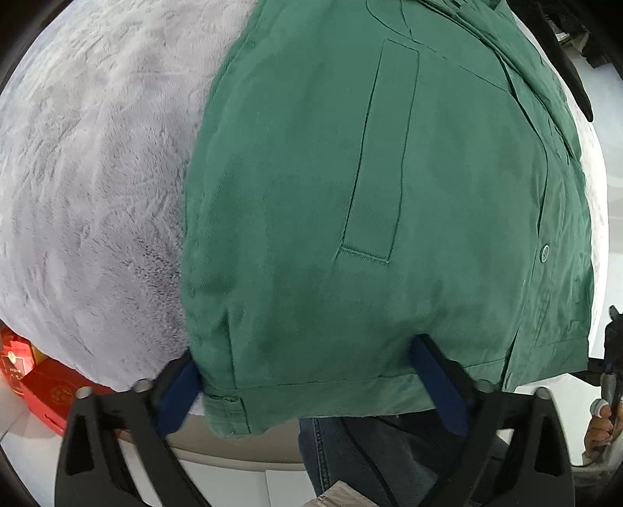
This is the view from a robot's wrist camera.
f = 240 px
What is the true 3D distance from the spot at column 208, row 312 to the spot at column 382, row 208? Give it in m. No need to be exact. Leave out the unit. 0.08
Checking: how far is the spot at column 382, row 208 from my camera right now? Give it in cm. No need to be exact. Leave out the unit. 9
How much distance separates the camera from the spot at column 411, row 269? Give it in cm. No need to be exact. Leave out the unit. 10
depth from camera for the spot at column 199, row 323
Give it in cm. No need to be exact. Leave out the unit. 8
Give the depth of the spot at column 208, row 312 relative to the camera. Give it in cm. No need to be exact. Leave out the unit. 8
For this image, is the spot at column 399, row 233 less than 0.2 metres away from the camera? Yes.
